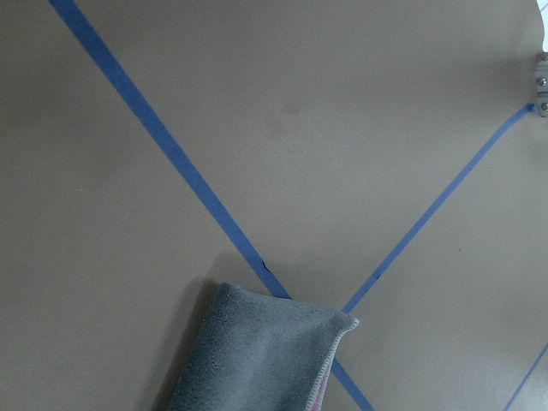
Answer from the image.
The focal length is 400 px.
### Along the viewing direction, how far away is pixel 110,265, in m? Tell me briefly.
Roughly 0.238 meters.

### Seen from the camera, which is farther off, pixel 153,130 or pixel 313,217? Tell me briefly.
Pixel 313,217 sits farther back.

### If I'm looking through this camera, how far away is pixel 495,201, in m? Tell me briefly.
About 0.446 meters.

### depth of pixel 467,47 relative to pixel 54,280, how much more
(Unit: m) Tell me briefly.
Roughly 0.145 meters.

### How far is it from pixel 344,229 over to pixel 153,130, in m? Tell me briefly.
Close to 0.175 meters.

### How far away from the viewer does pixel 344,229 sit, in m? Tell me briefly.
0.333 meters or so.

